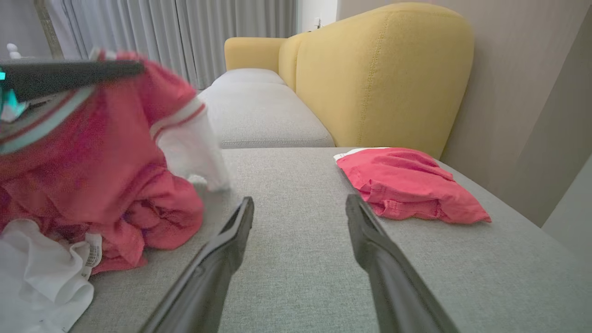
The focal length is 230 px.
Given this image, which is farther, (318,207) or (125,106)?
(318,207)

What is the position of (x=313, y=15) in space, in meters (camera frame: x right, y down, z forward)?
(0.174, -1.698, 2.238)

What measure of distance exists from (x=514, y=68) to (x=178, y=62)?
3839mm

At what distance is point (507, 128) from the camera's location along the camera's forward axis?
0.54 meters

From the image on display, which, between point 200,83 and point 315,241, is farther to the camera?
point 200,83

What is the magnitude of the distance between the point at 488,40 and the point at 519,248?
58.3 cm

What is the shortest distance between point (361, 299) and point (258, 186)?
0.672 feet

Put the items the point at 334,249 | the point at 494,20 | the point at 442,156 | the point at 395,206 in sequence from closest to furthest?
the point at 334,249 < the point at 395,206 < the point at 494,20 < the point at 442,156

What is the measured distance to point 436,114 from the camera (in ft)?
2.07

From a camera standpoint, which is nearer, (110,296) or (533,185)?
(110,296)

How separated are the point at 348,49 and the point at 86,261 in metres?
0.73

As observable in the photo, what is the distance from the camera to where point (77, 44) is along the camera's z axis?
292.4 cm

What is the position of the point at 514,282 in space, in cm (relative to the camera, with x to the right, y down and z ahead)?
(22.4, 10.0, 22.5)

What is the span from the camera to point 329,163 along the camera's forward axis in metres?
0.42

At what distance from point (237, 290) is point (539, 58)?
28.53 inches

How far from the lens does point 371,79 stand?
579 millimetres

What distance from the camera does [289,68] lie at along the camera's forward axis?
171.7 centimetres

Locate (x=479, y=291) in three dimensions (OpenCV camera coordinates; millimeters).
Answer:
(178, 103, 215)

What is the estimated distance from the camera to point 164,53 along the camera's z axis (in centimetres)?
317.5

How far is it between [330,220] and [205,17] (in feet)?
12.64

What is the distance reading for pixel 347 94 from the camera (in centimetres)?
66.7

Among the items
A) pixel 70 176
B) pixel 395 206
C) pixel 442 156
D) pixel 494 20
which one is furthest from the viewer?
pixel 442 156

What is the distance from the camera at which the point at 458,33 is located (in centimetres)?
53.9
